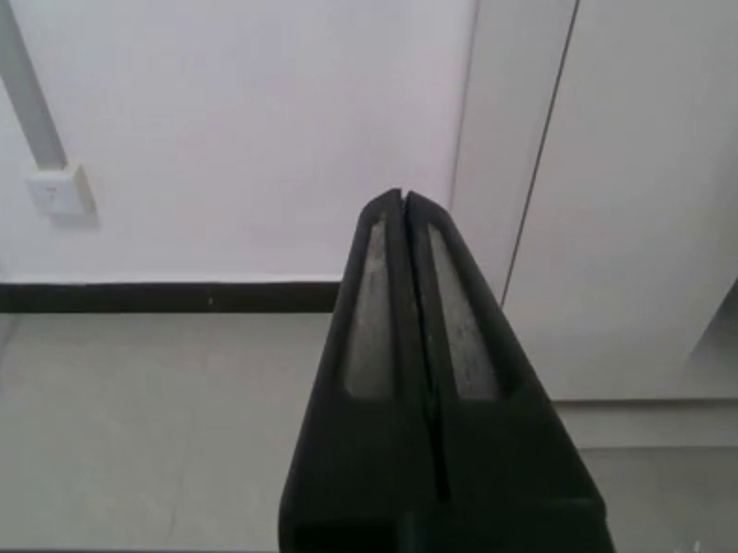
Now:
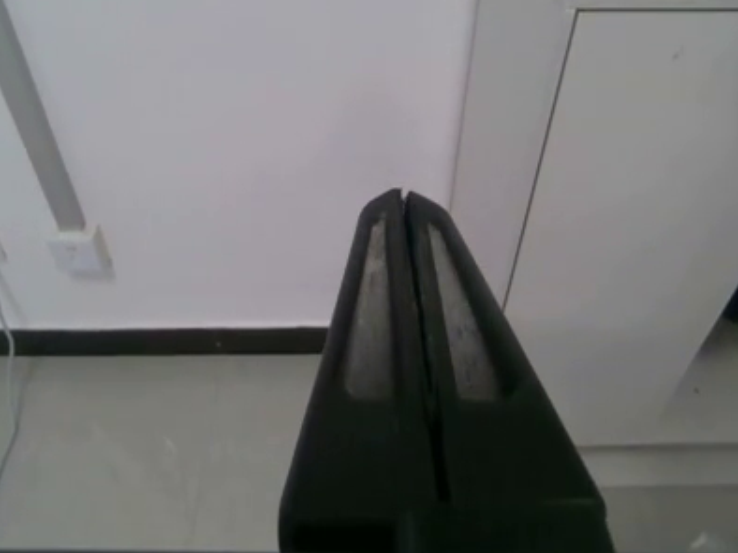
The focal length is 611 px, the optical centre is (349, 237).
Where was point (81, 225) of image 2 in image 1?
[62, 164]
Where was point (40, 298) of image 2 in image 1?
[20, 249]
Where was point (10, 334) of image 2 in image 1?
out of view
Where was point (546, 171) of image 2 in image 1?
[576, 50]
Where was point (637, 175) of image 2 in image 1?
[679, 58]
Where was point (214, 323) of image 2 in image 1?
[206, 277]
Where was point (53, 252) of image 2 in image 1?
[32, 193]
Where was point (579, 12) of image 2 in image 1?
out of view
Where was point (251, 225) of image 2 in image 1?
[245, 165]
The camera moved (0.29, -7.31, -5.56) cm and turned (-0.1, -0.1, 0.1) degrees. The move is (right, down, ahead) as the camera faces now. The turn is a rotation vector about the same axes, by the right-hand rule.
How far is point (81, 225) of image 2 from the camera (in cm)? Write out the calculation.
Match in image 1: (62, 164)
Lens distortion: small
Corrected for the turn = (62, 164) rotated by (0.1, 0.1, -0.1) degrees = (63, 163)
Disparity in y = 163 - 225 = -62 px
Pixels from centre = 163 - 237 = -74 px
Depth = (focal length * move down - pixels from centre * move ahead) / disparity = (611 * (-7.31) - (-74) * (-5.56)) / (-62) = (-4466.41 - 411.44) / (-62) = -4877.85 / (-62) = 78.7 cm
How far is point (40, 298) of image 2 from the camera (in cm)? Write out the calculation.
Match in image 1: (20, 249)
Lens distortion: small
Corrected for the turn = (20, 249) rotated by (0.1, 0.1, -0.1) degrees = (21, 248)
Disparity in y = 248 - 298 = -50 px
Pixels from centre = 248 - 237 = 11 px
Depth = (focal length * move down - pixels from centre * move ahead) / disparity = (611 * (-7.31) - 11 * (-5.56)) / (-50) = (-4466.41 - (-61.16)) / (-50) = -4405.25 / (-50) = 88.1 cm
